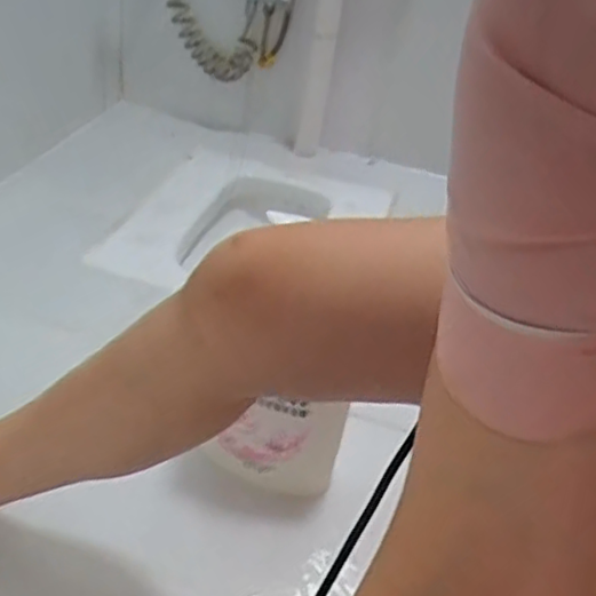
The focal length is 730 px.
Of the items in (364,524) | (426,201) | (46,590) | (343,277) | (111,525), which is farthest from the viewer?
(426,201)

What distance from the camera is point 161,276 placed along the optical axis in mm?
1271

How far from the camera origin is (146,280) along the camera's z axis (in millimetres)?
1244

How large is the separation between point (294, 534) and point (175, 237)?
650 mm

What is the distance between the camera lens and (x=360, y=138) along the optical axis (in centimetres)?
165.7

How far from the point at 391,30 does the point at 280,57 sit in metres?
0.254

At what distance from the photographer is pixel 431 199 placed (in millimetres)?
1525

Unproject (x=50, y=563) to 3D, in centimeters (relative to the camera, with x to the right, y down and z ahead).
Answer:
(-23.4, 25.0, 69.9)

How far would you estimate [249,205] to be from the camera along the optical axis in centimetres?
150.6

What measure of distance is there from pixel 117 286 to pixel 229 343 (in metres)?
0.779

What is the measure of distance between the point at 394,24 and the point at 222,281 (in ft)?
4.280

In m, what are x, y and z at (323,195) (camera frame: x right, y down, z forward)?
(0.055, -0.227, 1.608)

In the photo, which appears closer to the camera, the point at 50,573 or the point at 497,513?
the point at 497,513

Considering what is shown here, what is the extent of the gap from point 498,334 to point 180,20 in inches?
60.08

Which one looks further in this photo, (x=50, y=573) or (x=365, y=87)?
(x=365, y=87)

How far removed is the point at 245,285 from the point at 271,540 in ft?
1.371

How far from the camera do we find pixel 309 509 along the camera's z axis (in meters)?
0.778

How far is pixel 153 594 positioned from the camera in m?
0.699

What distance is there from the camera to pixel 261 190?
1538mm

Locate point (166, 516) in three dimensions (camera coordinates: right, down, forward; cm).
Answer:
(-13.7, 22.6, 76.8)

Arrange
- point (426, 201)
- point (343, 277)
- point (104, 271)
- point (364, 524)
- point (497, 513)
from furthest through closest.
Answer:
point (426, 201)
point (104, 271)
point (343, 277)
point (364, 524)
point (497, 513)

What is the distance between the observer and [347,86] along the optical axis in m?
1.583

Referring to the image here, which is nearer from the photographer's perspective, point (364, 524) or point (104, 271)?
point (364, 524)
